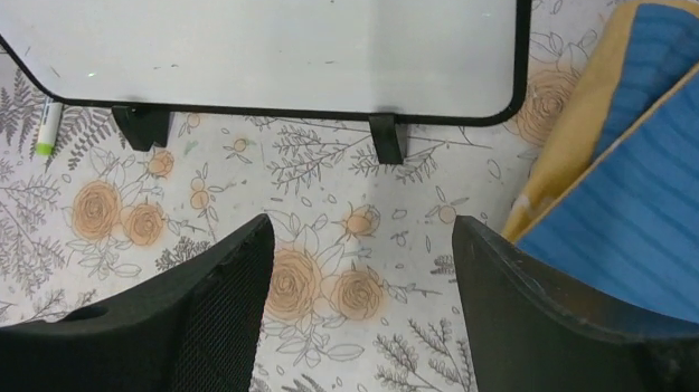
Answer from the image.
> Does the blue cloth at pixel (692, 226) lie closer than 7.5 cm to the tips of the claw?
No.
